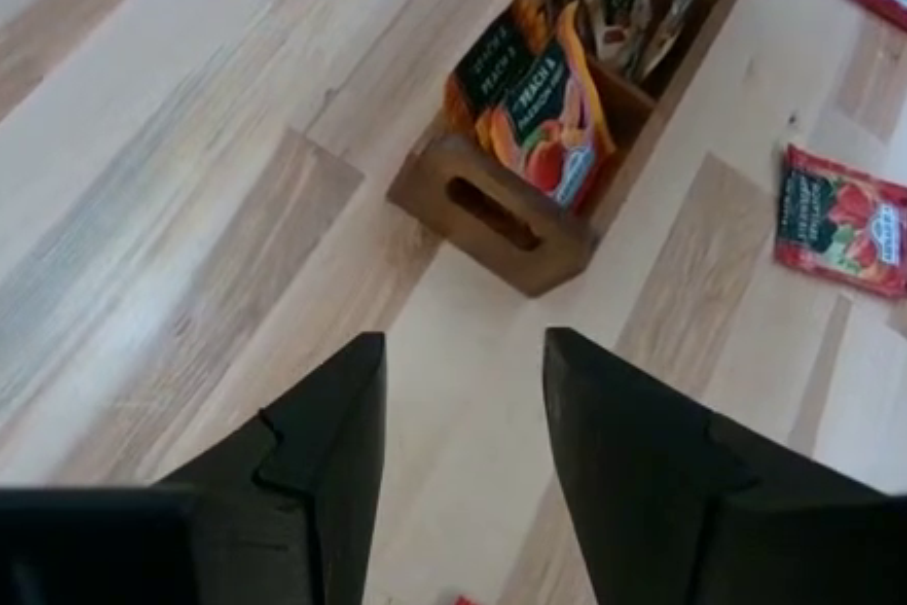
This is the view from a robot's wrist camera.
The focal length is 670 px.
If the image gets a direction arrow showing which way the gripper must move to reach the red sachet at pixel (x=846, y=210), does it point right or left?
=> right
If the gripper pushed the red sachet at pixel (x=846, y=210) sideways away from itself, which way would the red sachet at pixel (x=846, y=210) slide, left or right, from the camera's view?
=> right
